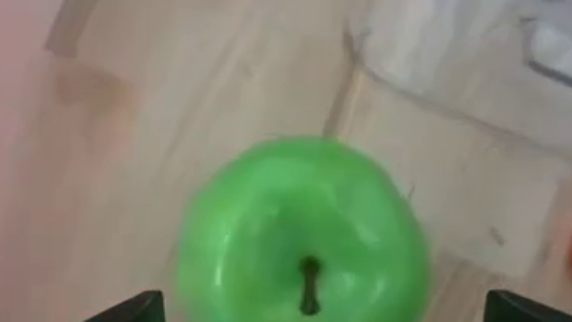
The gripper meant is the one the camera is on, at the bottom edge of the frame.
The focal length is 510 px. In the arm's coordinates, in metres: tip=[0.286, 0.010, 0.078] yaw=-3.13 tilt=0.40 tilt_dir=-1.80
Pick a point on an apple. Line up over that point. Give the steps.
Apple: pixel (305, 265)
Going straight down, the gripper lands at: (311, 296)
Offset right in the image ≈ -0.002 m
Offset up in the image ≈ 0.008 m
Image right, in the arm's axes = (cos(yaw), sin(yaw)) = (cos(-3.13), sin(-3.13)) = (-1.000, -0.012)
Image up, in the arm's axes = (-sin(yaw), cos(yaw)) = (0.012, -1.000)
Move = offset right × image right + offset up × image up = -0.002 × (-1.000, -0.012) + 0.008 × (0.012, -1.000) = (0.002, -0.008) m
Goal = tip + move = (0.286, 0.010) + (0.002, -0.008) = (0.288, 0.002) m
Distance to move = √(0.002² + (-0.008)²) = 0.008 m
Lined up before moving (within 0.02 m)? 0.008 < 0.02, so yes
